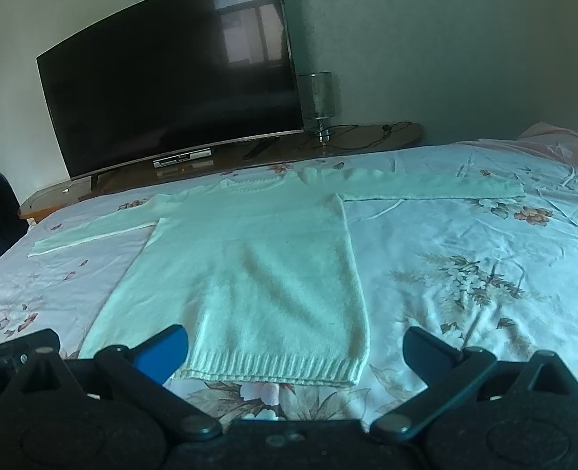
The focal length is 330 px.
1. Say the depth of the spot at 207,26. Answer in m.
1.026m
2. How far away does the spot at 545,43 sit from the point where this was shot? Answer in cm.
104.9cm
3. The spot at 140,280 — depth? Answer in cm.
47.7cm
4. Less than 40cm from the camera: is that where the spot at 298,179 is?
No
